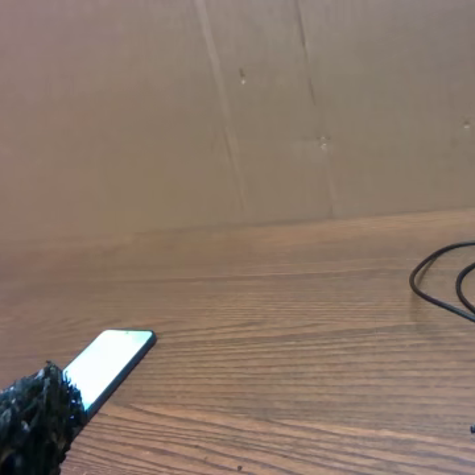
[request] how far till the fingertips are even with the phone located at column 98, row 370
No need to be exact.
[reply] 26 centimeters
[request] To get my fingers lined up with the phone located at column 98, row 370, which way and how far do I move sideways? No need to be exact.
[reply] Left by 19 centimeters
